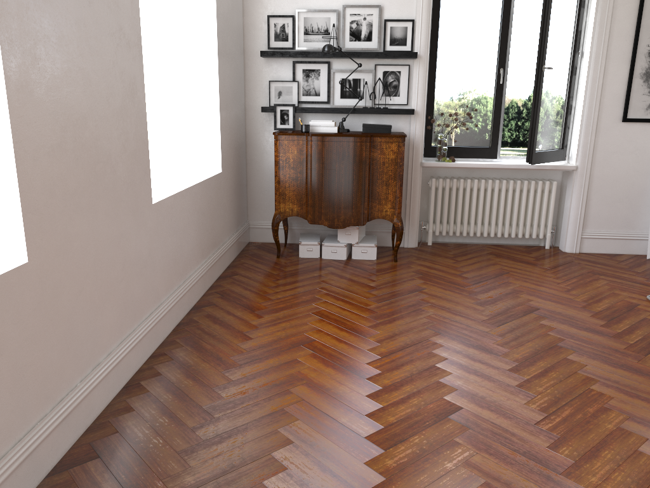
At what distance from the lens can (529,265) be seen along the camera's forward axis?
5.38 m

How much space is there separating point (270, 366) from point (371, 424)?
799 millimetres

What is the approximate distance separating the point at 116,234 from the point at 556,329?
289 cm

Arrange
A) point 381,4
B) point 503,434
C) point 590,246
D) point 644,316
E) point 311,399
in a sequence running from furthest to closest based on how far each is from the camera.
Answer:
1. point 590,246
2. point 381,4
3. point 644,316
4. point 311,399
5. point 503,434

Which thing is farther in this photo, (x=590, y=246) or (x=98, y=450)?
(x=590, y=246)

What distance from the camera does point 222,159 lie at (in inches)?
195

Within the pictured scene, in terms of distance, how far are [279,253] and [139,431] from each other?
120 inches

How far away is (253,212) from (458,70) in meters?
2.60

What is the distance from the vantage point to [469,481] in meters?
2.29

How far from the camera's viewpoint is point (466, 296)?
4.50 metres

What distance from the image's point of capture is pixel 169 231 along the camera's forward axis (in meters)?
3.67

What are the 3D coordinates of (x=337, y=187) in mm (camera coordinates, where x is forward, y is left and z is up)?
(5218, -115, 635)

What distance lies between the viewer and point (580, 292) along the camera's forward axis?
4.63 metres

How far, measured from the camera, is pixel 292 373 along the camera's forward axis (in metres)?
3.18

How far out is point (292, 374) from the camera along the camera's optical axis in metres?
3.17

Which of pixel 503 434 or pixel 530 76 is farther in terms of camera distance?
pixel 530 76

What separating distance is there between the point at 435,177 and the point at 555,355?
10.2ft

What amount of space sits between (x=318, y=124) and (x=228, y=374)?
9.58ft

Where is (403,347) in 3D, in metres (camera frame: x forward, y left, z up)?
(3.54, -0.49, -0.57)

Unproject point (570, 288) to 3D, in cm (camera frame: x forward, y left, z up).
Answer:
(475, -207, -27)

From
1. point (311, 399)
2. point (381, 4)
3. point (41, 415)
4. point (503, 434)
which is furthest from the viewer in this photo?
point (381, 4)

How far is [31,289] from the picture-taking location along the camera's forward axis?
2167 millimetres

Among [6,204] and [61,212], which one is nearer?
[6,204]
